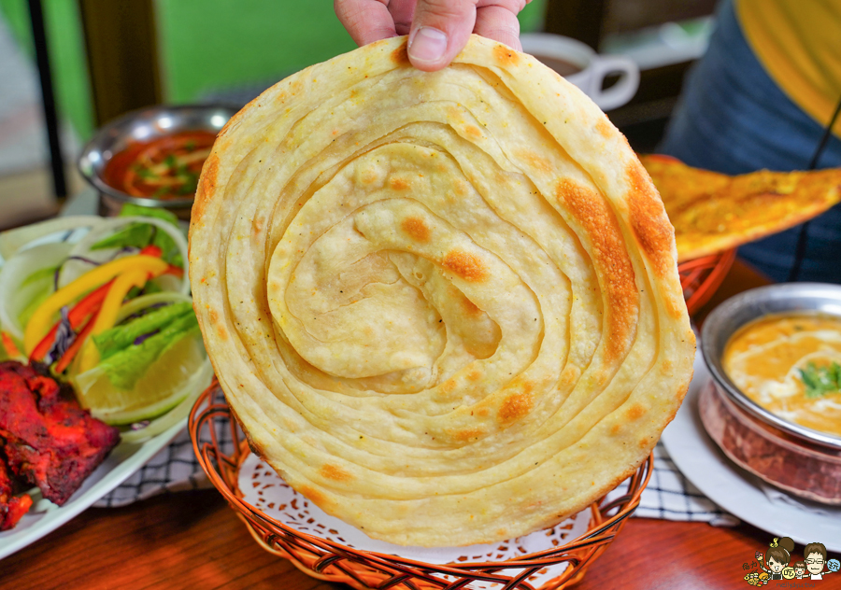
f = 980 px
**Question:** Which is nearer to us in this shot, the yellow bell pepper slice @ (x=83, y=287) or the white coffee cup @ (x=587, y=67)?
**Answer:** The yellow bell pepper slice

**Question:** Tell me by how much the stainless steel bowl @ (x=144, y=133) is farther from the camera than the lemon wedge @ (x=147, y=387). I need it in mm.
**Answer:** 249 mm

**Question:** Which is nearer to us in this shot, the naan bread in basket @ (x=440, y=294) or the point at (x=35, y=338)?
**Answer:** The naan bread in basket @ (x=440, y=294)

**Question:** What is the distance between the camera and the point at (x=372, y=191) (mm)?
**Answer:** 399 mm

